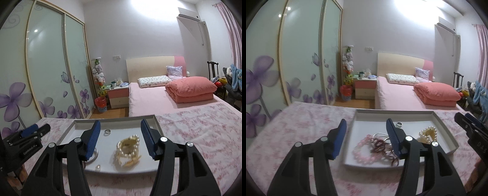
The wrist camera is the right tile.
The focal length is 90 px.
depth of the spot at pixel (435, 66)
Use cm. 190 cm
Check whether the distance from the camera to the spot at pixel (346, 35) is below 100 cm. No
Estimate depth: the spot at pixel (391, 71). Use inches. 80 in
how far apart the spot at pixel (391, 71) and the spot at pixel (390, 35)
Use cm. 90 cm
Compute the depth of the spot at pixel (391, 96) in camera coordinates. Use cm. 124 cm
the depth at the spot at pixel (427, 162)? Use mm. 52 mm
